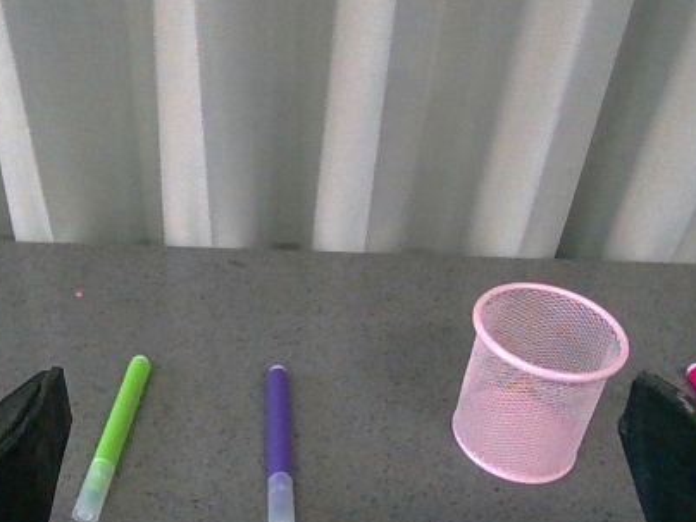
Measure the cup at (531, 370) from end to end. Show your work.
Real size ≈ 12.7 cm
Edge pixels: (484, 467), (571, 291)
Apparent size = √((571 - 484)² + (467 - 291)²) = 196 px
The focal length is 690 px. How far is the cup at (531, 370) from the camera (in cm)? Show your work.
Depth = focal length · real size / apparent size = 690 · 12.7 / 196 = 44.7 cm
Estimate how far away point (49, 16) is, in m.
0.554
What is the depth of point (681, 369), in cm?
53.9
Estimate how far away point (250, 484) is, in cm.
42.4
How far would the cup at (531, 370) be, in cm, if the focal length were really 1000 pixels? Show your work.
Depth = focal length · real size / apparent size = 1000 · 12.7 / 196 = 64.8 cm
